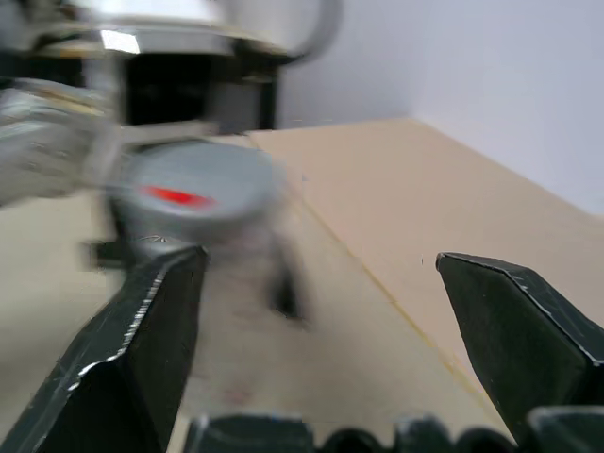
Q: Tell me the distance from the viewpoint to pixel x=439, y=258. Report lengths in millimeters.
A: Measured from the camera, pixel x=439, y=258 is 104 mm away.
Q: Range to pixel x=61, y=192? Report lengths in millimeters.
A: Pixel x=61, y=192 is at a depth of 223 mm.
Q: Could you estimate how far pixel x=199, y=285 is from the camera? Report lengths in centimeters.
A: The camera is separated from pixel x=199, y=285 by 9.6 cm.
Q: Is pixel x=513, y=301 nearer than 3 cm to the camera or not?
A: no
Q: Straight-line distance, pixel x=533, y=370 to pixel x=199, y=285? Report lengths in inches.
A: In the real scene, pixel x=533, y=370 and pixel x=199, y=285 are separated by 2.9 in, point to point.
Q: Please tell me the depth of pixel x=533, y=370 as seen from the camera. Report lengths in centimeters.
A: From the viewpoint of this photo, pixel x=533, y=370 is 6.7 cm away.
